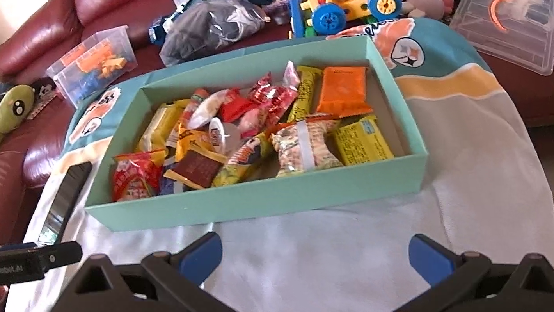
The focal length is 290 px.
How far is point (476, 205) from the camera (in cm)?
25.7
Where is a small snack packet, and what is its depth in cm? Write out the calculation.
Pixel: (361, 143)
Edge pixels: (340, 154), (382, 135)
Size in the image = √((382 − 340)² + (154 − 135)²) = 46 px
Actual size ≈ 5.0 cm
Depth = focal length × actual size / size in the image = 290 × 5.0 / 46 = 31.5 cm
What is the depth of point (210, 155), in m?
0.311
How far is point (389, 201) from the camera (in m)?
0.279
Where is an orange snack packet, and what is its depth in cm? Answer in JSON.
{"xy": [343, 90], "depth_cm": 35.9}
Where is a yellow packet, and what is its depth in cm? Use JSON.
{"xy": [308, 74], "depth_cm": 39.6}
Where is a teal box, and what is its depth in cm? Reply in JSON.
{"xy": [343, 185], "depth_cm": 25.8}
